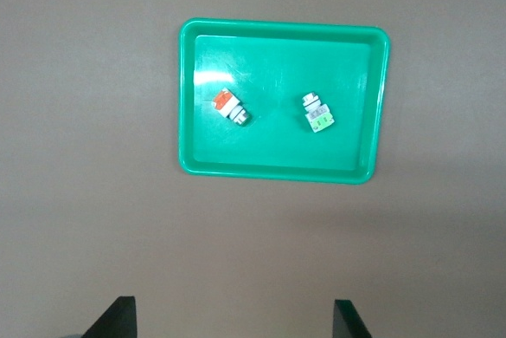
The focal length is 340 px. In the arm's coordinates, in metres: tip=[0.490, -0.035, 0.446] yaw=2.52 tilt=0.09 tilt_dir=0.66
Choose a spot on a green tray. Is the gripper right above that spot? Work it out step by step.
Green tray: at (279, 167)
Where the gripper would land: (257, 182)
Error right in the image ≈ 0.040 m
Error up in the image ≈ 0.028 m
Image right, in the arm's axes = (cos(yaw), sin(yaw)) = (cos(2.52), sin(2.52)) = (-0.813, 0.582)
Image up, in the arm's axes = (-sin(yaw), cos(yaw)) = (-0.582, -0.813)
Move = error right × image right + error up × image up = 0.040 × (-0.813, 0.582) + 0.028 × (-0.582, -0.813) = (-0.049, 0.001) m
New position = tip + move = (0.490, -0.035) + (-0.049, 0.001) = (0.441, -0.034) m
Distance to move = √((-0.049)² + 0.001²) = 0.049 m
Lined up (within 0.02 m)? 0.049 ≥ 0.02, so no
